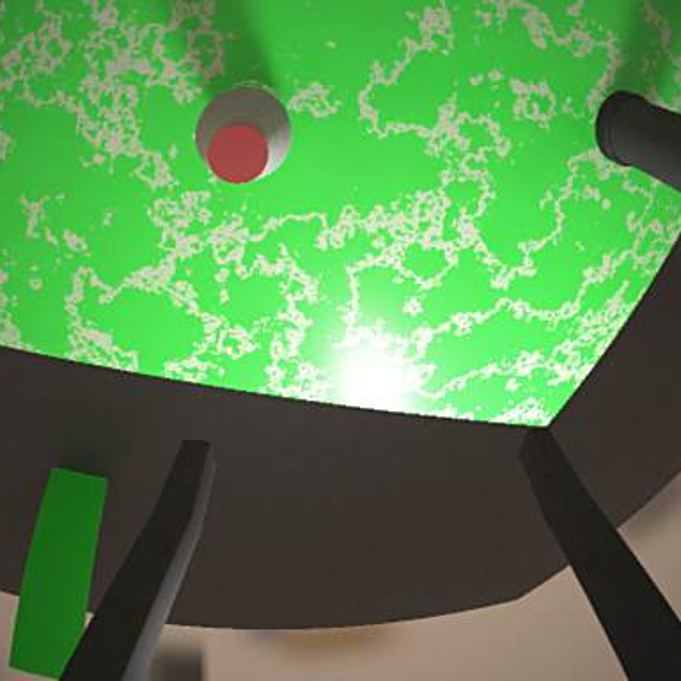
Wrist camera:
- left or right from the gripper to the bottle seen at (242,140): left
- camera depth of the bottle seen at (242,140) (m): 0.183
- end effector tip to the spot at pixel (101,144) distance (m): 0.370
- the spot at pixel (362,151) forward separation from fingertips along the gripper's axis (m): 0.329
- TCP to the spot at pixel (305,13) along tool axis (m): 0.311
